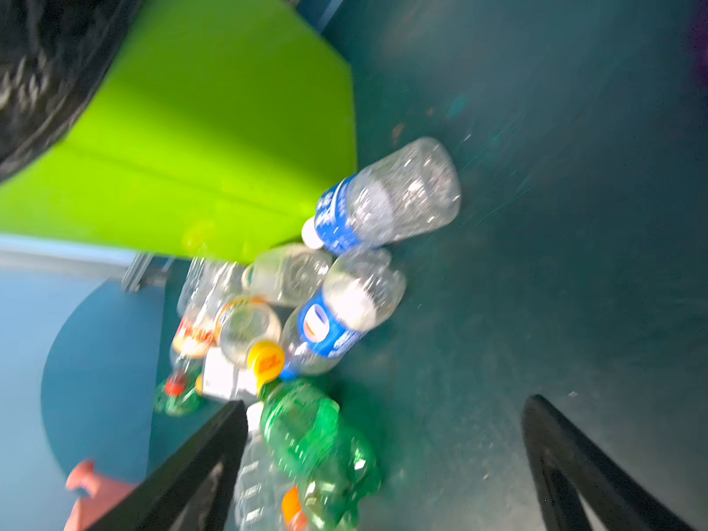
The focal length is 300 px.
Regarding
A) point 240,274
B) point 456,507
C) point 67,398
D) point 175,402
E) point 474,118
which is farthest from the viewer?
point 67,398

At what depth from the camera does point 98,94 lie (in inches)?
7.18

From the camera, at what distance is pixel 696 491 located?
0.126 meters

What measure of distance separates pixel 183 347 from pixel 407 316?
385 millimetres

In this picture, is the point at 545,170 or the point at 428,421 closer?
the point at 545,170

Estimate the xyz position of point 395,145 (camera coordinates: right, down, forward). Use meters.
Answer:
(0.044, -0.117, 0.301)

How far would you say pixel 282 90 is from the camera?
0.282 meters

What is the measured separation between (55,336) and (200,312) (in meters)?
0.521

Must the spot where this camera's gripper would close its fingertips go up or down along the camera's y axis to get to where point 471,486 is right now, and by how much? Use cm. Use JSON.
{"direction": "down", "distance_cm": 9.0}

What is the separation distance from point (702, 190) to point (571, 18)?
0.142m

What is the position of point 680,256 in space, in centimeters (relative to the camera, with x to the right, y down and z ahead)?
(16.3, -0.4, 13.6)

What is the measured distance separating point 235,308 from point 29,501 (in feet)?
2.176

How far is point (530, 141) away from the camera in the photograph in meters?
0.199

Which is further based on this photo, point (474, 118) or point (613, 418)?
point (474, 118)

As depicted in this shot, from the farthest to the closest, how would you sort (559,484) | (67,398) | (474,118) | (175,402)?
(67,398) → (175,402) → (474,118) → (559,484)

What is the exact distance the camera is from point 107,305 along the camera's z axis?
0.826 m

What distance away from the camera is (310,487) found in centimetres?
23.5

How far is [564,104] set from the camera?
18.5 centimetres

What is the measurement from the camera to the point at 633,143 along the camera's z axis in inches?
6.09

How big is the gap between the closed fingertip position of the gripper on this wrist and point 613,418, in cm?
14.1

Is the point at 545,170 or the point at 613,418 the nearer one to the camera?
the point at 613,418

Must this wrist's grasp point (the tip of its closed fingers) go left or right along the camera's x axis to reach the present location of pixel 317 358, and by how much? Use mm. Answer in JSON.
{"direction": "left", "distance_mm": 36}

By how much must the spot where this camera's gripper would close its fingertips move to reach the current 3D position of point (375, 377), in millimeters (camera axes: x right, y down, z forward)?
(14, 49, 176)

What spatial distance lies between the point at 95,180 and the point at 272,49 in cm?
18.5

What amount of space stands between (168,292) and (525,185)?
935mm

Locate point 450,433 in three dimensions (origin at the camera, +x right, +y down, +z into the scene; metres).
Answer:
(0.069, 0.110, 0.214)

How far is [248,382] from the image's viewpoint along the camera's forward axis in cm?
37.0
